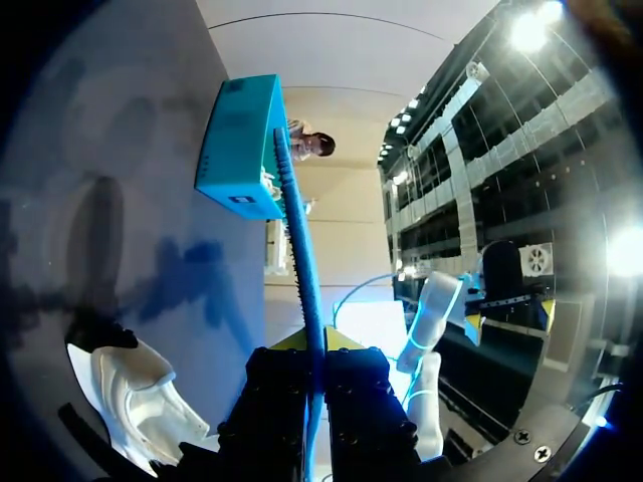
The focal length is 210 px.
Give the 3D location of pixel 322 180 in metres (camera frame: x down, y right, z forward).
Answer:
(-0.868, 0.033, 2.721)

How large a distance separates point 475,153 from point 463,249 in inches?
87.22

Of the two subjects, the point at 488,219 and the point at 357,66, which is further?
the point at 488,219

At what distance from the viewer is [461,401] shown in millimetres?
3058

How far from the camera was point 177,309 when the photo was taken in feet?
0.981

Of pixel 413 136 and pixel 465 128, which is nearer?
pixel 465 128

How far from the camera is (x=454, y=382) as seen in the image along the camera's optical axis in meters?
3.530

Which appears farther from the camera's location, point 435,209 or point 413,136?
point 413,136

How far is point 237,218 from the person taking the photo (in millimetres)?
619

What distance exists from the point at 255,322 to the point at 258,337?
91mm

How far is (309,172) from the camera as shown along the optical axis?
8.991ft

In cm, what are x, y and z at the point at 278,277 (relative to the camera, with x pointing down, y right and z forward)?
(35.0, -44.8, 229.6)

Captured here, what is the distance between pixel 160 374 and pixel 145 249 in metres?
0.189

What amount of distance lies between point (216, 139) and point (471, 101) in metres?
5.627

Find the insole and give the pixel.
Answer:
(296, 231)

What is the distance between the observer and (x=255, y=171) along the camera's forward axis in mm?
355

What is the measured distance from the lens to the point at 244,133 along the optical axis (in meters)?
0.359

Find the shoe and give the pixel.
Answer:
(136, 397)

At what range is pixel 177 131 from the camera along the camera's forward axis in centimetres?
26.1
